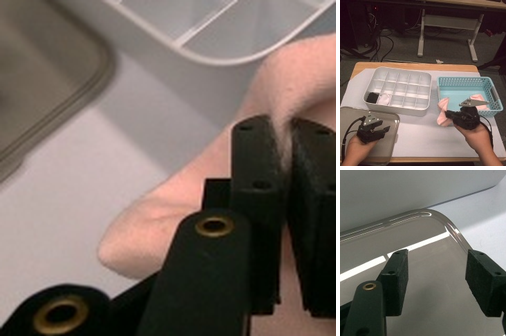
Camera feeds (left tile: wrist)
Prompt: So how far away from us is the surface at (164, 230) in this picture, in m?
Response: The surface at (164, 230) sits about 0.102 m away.

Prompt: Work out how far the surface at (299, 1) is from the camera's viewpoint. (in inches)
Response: I'd say 9.6 in.

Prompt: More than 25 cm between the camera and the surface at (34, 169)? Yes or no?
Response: yes

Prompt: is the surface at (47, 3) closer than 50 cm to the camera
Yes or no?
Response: yes

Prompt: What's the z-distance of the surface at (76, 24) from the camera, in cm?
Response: Depth: 36.8 cm.

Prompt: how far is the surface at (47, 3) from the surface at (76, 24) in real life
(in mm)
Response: My estimate is 47 mm.

